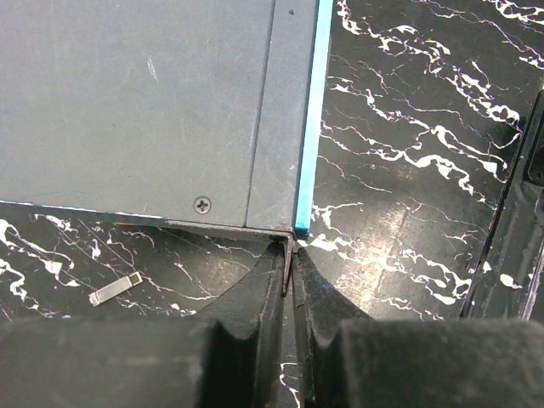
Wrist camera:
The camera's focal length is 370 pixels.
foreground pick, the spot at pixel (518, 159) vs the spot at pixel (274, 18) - the spot at pixel (274, 18)
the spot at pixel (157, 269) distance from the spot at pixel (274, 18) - 352 mm
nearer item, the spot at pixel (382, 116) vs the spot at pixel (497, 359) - the spot at pixel (497, 359)
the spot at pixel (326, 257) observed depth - 427 mm
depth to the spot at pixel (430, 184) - 445 mm
